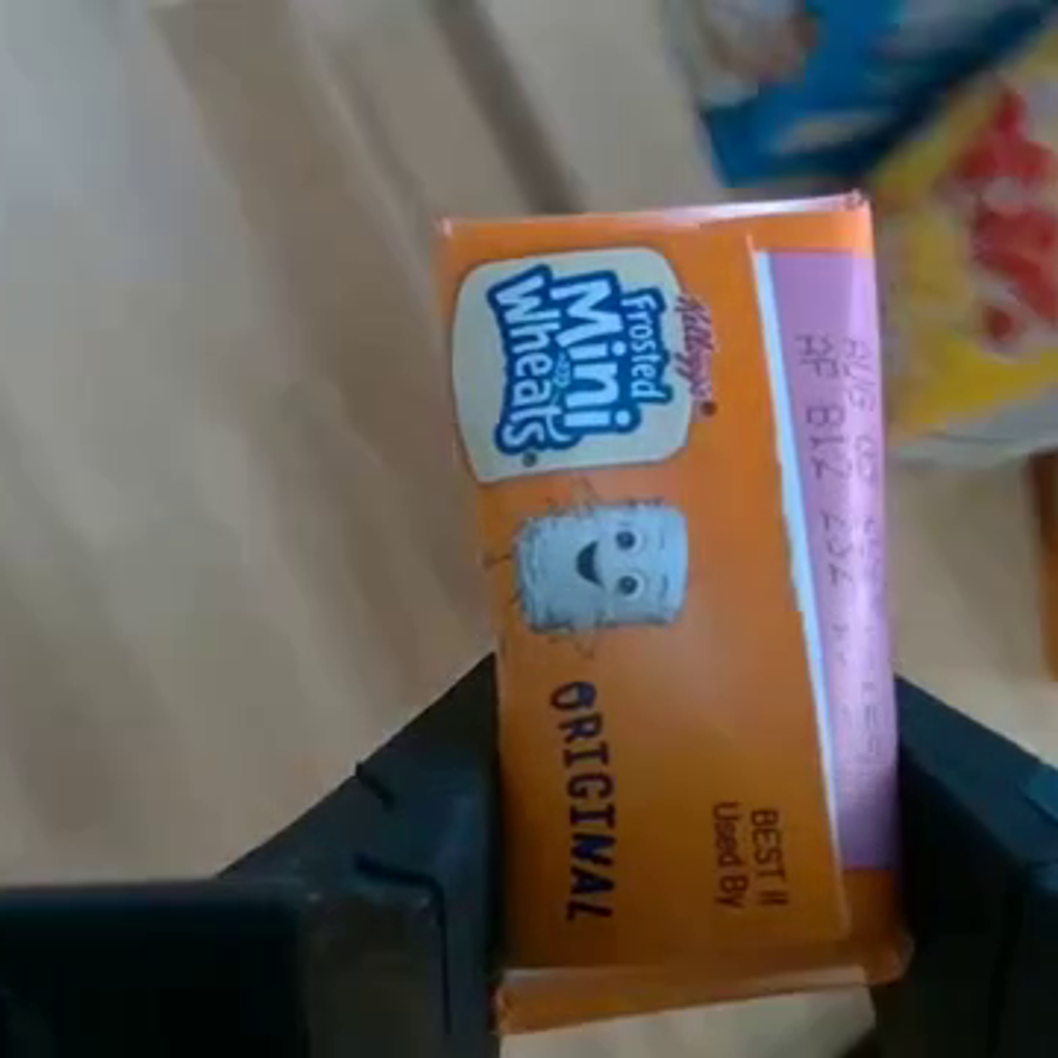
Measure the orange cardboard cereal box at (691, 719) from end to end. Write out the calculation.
Actual span ≈ 6.3 cm
Edges: (650, 217), (715, 999)
Span in the image = √((715 - 650)² + (999 - 217)²) = 785 px
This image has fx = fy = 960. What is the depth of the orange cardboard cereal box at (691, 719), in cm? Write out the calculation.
Distance from the camera = focal length · actual span / span in the image = 960 · 6.3 / 785 = 7.7 cm
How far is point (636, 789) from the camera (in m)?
0.07
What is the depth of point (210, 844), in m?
0.25
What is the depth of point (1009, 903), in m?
0.06
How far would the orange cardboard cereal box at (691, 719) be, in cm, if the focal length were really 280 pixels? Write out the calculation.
Distance from the camera = focal length · actual span / span in the image = 280 · 6.3 / 785 = 2.2 cm
